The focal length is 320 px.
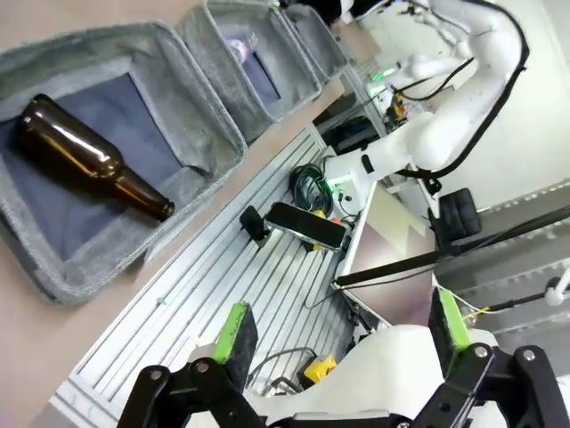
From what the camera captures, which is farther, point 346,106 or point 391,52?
point 391,52

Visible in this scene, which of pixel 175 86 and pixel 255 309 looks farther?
pixel 255 309

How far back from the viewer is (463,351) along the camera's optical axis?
0.09m

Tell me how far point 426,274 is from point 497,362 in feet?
3.66

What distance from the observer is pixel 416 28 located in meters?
2.45

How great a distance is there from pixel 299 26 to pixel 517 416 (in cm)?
102.0

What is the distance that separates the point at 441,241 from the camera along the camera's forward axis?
2563 mm

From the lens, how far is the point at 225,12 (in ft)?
1.62

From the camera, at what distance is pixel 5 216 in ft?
0.53

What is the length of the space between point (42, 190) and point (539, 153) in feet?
13.57

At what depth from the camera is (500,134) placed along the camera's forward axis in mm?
2885

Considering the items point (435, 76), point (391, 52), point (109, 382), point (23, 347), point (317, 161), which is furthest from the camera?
point (391, 52)

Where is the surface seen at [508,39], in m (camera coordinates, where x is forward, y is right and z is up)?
(0.520, 0.506, 0.404)

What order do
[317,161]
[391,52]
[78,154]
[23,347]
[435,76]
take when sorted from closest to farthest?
[23,347] < [78,154] < [317,161] < [435,76] < [391,52]

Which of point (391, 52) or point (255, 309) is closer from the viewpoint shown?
point (255, 309)

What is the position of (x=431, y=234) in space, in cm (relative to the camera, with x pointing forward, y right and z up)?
(129.0, 62.9, -6.5)

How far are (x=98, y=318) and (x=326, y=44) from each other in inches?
36.90

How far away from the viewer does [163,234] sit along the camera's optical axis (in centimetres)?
27.3

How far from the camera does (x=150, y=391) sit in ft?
0.27

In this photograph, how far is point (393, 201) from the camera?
1208 mm

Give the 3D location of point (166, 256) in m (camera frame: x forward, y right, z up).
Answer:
(0.363, -0.139, -0.044)

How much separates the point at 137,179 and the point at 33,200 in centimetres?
11.5

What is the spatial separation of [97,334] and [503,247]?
3599 mm
